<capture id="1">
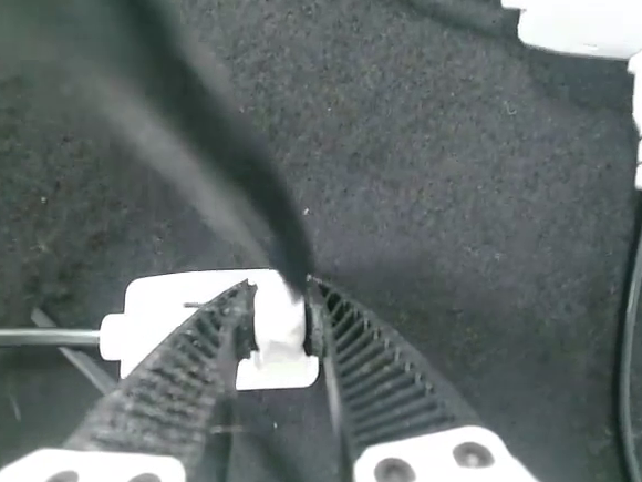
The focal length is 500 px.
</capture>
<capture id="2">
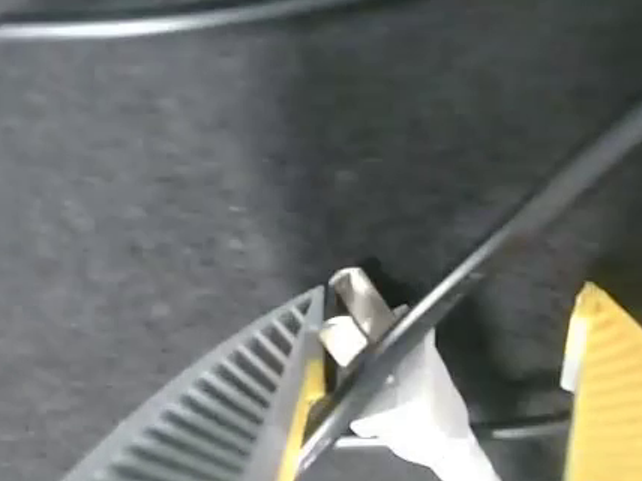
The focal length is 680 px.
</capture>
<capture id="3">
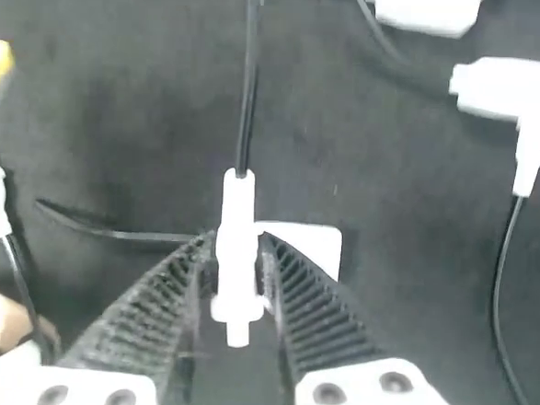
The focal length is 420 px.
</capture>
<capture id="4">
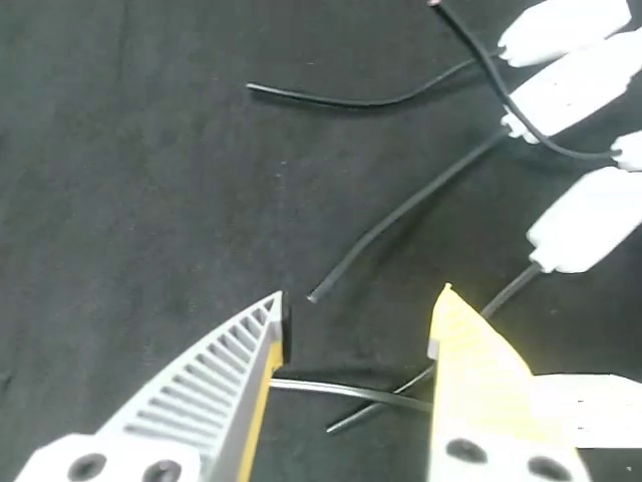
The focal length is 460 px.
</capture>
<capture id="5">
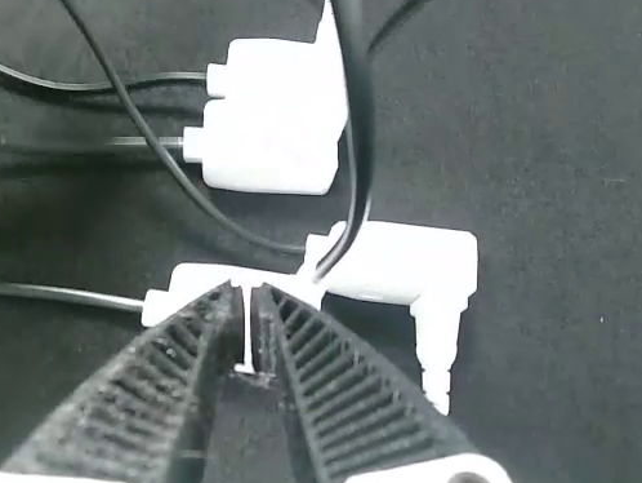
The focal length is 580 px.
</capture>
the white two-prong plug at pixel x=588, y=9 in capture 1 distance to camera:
12.7 cm
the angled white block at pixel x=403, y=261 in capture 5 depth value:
19.4 cm
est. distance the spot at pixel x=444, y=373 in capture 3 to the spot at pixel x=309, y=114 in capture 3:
16.2 cm
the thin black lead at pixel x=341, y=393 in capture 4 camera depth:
21.8 cm
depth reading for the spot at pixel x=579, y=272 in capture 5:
23.3 cm
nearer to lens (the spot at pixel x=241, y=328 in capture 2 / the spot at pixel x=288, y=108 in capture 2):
the spot at pixel x=288, y=108 in capture 2
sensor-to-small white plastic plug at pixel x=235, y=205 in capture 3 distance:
12.8 cm
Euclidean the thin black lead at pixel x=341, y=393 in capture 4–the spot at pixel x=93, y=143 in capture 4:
16.8 cm
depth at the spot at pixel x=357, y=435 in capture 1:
8.4 cm
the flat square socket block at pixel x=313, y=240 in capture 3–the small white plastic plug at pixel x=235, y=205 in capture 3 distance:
11.6 cm
